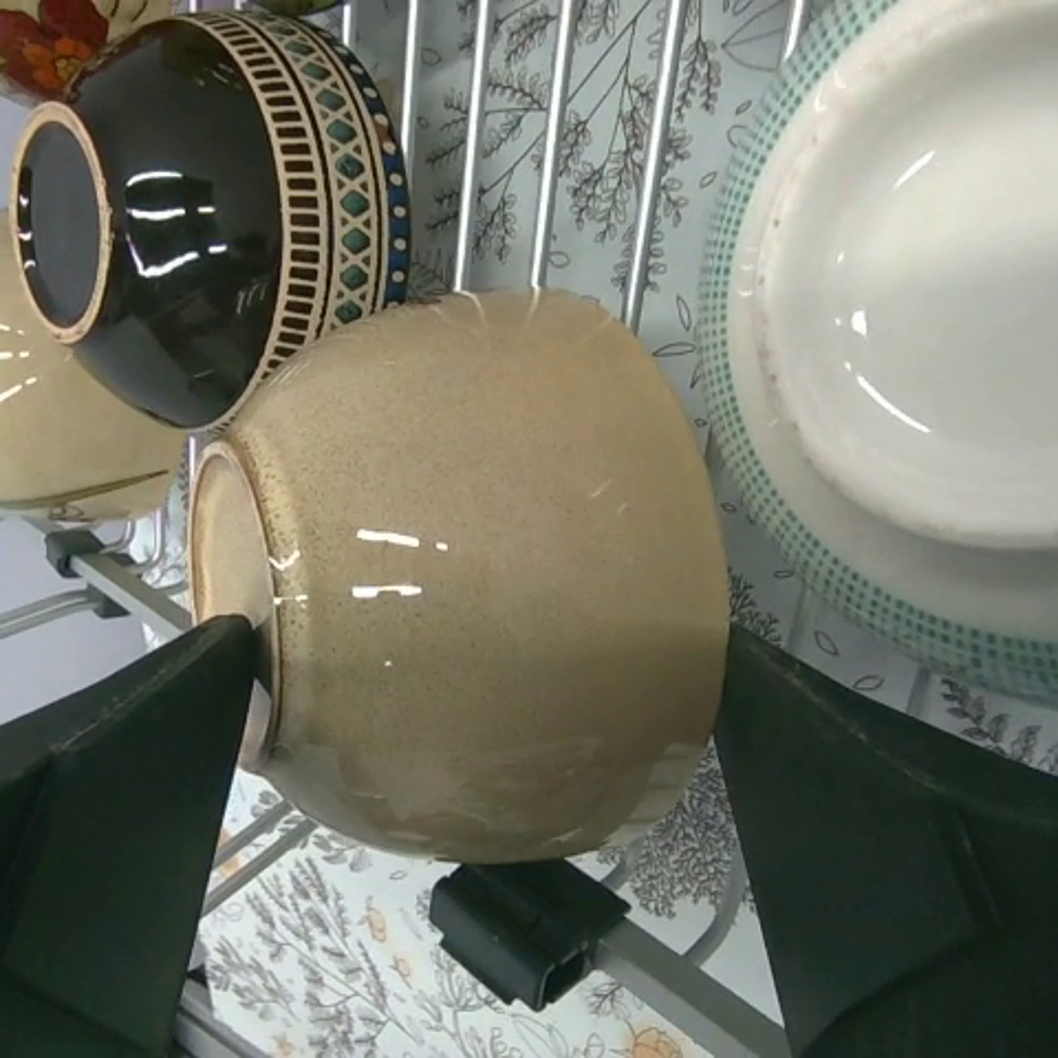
Input: What gripper opening do I need for the beige bowl @ (455, 508)?
[A] 2.9 inches
[B] 1.4 inches
Output: A
